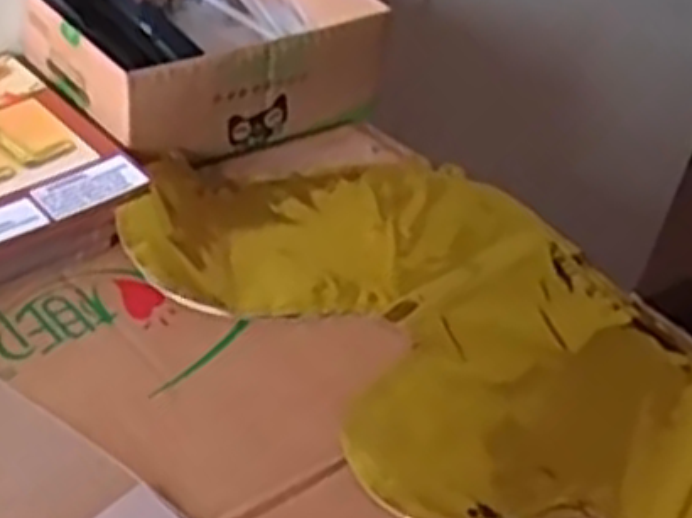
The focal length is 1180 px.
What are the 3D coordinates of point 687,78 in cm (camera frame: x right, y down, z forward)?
(36.3, -19.3, 133.3)

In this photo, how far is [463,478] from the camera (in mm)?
514

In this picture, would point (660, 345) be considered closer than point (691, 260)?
Yes

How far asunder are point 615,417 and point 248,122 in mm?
269

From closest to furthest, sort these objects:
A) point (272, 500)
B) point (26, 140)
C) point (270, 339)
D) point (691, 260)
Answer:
point (272, 500) < point (270, 339) < point (26, 140) < point (691, 260)

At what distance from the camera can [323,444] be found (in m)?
0.52

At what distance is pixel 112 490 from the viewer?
476 millimetres

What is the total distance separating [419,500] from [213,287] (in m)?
0.16

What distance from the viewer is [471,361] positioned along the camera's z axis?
1.859ft

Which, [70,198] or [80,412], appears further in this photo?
[70,198]

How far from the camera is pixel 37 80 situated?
683mm

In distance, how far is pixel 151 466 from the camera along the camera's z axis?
1.635 ft

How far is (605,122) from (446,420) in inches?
31.80

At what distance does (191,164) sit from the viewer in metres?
0.67

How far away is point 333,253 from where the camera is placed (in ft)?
2.05

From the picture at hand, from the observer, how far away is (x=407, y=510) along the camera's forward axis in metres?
0.50

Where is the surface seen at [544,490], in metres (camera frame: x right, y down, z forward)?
(0.084, 0.099, 0.517)

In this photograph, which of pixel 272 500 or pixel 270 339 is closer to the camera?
pixel 272 500

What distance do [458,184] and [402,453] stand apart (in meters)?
0.23

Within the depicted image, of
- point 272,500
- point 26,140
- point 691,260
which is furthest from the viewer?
point 691,260

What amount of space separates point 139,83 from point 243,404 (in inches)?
7.67

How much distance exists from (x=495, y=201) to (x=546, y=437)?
19.5cm

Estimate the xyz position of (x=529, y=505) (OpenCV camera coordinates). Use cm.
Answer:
(7.7, 10.5, 51.1)
